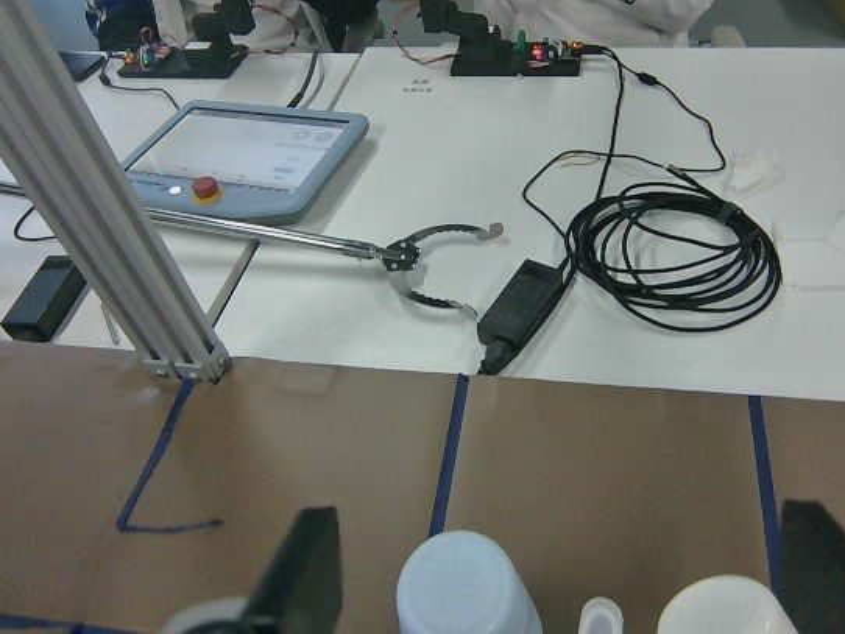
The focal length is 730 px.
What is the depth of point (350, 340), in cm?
75.0
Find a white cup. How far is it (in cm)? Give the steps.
Pixel: (459, 580)
Edges: (399, 582), (521, 582)
Span in the image = 521 − 399 = 122 px
Physical span ≈ 5.8 cm
Distance = focal length × physical span / span in the image = 730 × 5.8 / 122 = 34.7 cm
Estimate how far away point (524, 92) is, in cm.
105.5
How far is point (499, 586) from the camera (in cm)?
33.7
